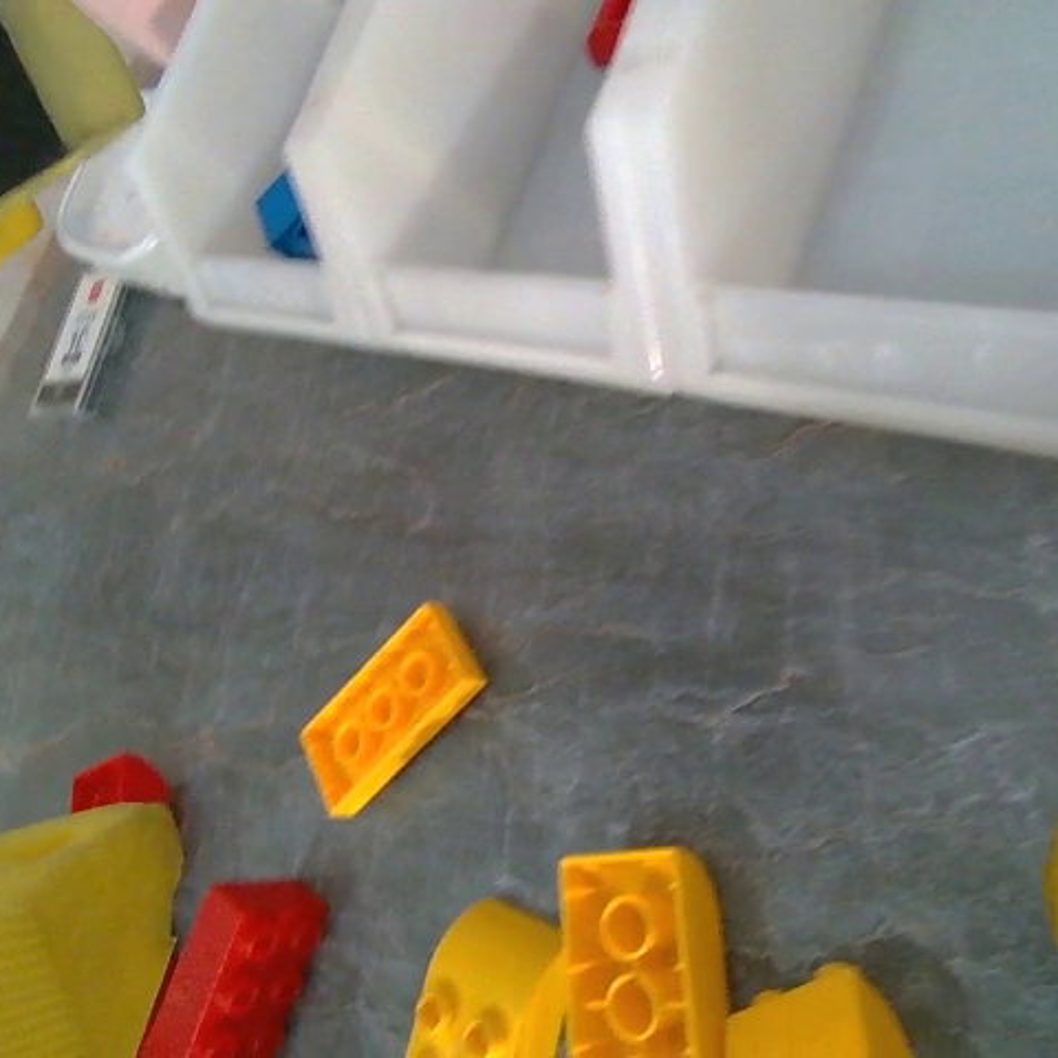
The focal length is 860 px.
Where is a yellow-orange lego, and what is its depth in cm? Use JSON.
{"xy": [829, 1015], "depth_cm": 16.9}
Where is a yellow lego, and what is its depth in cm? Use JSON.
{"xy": [422, 677], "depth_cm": 26.6}
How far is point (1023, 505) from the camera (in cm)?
19.5
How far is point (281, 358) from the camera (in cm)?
37.2
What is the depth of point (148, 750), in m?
0.341
